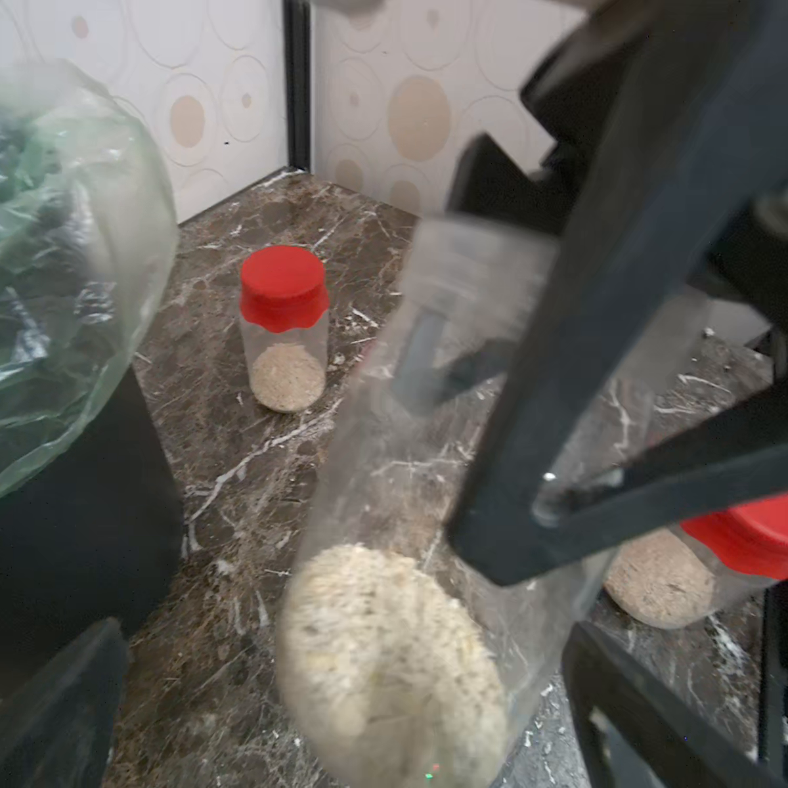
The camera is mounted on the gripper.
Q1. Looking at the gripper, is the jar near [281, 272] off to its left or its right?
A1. Left

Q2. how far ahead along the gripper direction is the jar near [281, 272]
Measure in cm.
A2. 27 cm

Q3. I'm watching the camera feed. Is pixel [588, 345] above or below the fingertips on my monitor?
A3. Above

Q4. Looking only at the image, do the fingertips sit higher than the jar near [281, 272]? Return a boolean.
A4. False

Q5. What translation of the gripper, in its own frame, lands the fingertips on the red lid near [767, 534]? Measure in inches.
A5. 8 in to the right / 3 in down / 4 in forward

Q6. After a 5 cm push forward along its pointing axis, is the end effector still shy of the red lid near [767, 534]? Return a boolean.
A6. True

